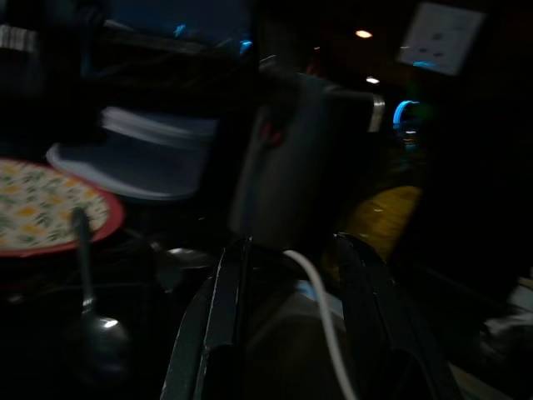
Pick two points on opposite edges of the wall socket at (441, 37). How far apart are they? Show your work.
True size ≈ 8.5 cm
Edge pixels: (411, 24), (469, 49)
Size in pixels = √((469 − 411)² + (49 − 24)²) = 63 px
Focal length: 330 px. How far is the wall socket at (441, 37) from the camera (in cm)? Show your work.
Depth = focal length × true size ÷ size in pixels = 330 × 8.5 ÷ 63 = 44.5 cm
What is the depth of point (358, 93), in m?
0.379
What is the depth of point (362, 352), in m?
0.077
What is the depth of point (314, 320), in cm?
40.9
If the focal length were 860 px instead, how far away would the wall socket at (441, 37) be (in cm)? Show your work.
Depth = focal length × true size ÷ size in pixels = 860 × 8.5 ÷ 63 = 116.0 cm
